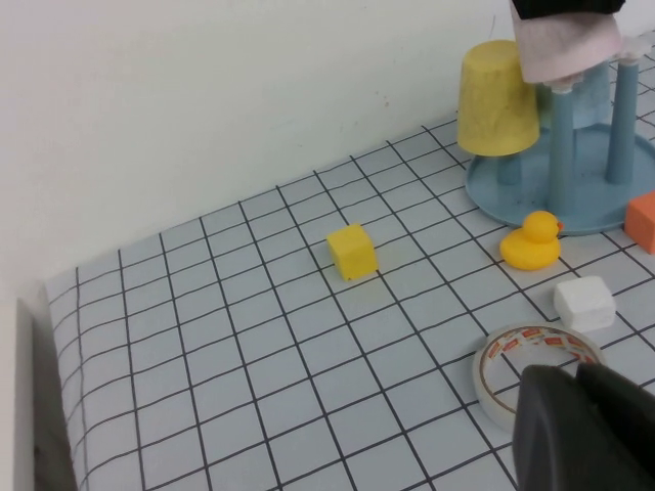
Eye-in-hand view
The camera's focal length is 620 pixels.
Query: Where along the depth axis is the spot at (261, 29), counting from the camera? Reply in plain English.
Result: Close to 62.0 centimeters.
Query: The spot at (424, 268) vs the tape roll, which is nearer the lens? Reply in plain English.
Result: The tape roll, by the look of it.
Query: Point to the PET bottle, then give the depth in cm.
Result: I can't spot any PET bottle.
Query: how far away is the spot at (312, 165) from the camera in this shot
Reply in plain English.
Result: Roughly 73.4 centimeters.
